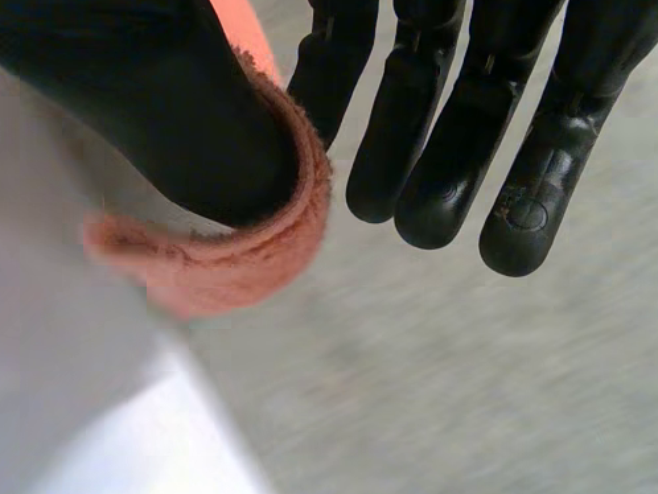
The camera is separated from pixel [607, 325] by 21 in.
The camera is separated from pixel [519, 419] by 21 in.
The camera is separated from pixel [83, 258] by 21 in.
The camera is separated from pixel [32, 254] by 18 in.
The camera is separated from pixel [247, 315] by 23 in.
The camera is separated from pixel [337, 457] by 23 in.
